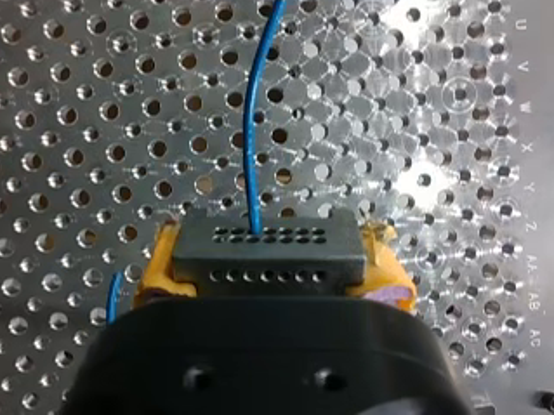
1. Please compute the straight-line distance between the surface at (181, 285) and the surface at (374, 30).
I get 18.6 centimetres.
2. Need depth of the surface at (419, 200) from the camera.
Somewhere near 26.6 centimetres.
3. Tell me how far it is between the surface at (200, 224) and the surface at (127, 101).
Roughly 14.7 centimetres in a straight line.
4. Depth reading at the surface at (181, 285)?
Around 11.6 centimetres.
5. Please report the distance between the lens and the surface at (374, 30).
That's 25.5 centimetres.
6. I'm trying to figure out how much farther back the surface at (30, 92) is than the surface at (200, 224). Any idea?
Just about 12.2 centimetres.
